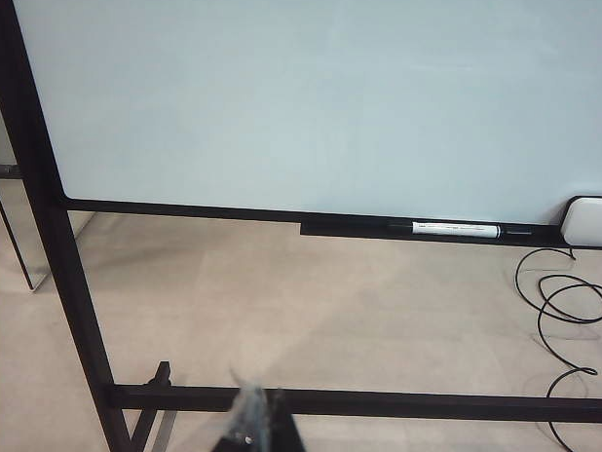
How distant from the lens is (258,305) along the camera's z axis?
1435mm

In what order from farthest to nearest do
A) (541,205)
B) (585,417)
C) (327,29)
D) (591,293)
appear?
(591,293)
(585,417)
(541,205)
(327,29)

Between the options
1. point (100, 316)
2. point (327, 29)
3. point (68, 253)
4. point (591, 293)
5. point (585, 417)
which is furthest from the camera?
point (591, 293)

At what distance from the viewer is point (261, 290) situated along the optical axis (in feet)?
4.91

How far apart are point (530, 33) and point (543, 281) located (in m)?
1.35

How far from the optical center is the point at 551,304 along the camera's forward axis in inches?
57.88

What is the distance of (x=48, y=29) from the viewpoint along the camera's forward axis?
0.46m

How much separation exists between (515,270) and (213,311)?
110.0cm

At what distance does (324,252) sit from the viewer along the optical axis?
66.89 inches

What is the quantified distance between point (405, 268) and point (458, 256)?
23.2 cm

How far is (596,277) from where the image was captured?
5.271 ft

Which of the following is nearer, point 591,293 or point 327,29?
point 327,29

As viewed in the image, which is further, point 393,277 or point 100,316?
point 393,277

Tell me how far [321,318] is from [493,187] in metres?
0.94

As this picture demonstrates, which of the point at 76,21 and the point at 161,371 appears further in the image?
the point at 161,371

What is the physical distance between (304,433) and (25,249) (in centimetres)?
124.1

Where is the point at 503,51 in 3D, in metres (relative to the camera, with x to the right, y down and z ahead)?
(0.208, -0.180, 0.453)

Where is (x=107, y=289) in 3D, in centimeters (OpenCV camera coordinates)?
(-64.3, 21.3, 149.0)

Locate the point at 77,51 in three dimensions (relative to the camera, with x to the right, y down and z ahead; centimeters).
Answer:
(-23.2, -18.2, 46.7)

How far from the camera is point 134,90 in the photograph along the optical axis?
487mm

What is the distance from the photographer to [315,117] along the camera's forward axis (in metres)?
0.50

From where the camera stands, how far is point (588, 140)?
0.50m

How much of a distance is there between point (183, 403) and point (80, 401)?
1.684 feet
